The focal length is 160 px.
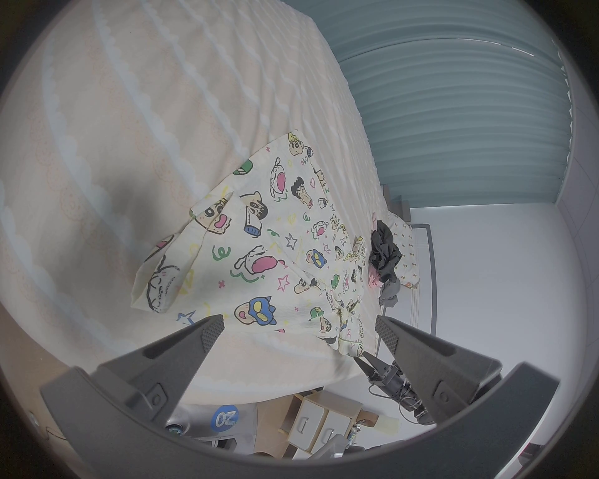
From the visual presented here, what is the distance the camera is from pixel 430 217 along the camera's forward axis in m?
1.498

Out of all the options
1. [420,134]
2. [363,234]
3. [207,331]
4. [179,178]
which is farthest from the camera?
[420,134]

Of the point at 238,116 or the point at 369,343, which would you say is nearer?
the point at 238,116

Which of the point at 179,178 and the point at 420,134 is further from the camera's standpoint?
the point at 420,134

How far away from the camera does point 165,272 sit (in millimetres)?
102

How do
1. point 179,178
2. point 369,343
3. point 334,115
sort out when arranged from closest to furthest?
point 179,178 < point 334,115 < point 369,343

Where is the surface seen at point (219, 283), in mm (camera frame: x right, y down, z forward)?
(-78, 43, 145)

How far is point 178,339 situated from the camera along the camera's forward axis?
1.92 inches

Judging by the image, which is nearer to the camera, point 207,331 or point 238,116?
point 207,331

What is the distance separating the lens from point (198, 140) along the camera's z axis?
0.437 feet

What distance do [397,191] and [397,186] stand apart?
7.9cm

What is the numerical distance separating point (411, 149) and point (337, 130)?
126.1cm

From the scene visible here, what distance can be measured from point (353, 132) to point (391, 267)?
2.261 ft

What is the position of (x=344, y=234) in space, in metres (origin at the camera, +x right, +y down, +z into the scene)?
(0.126, -0.015, 0.441)

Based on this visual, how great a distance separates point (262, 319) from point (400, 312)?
138.0 centimetres

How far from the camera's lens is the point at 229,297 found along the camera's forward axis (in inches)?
6.08

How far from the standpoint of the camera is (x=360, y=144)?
77.1 centimetres

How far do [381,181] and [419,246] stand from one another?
2.661 feet

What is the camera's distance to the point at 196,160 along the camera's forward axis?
5.28 inches

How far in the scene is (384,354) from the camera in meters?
0.991

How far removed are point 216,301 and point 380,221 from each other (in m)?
1.043

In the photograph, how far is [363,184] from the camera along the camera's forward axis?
0.723 meters

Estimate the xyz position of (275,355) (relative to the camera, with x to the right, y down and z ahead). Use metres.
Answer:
(-0.036, 0.174, 0.212)
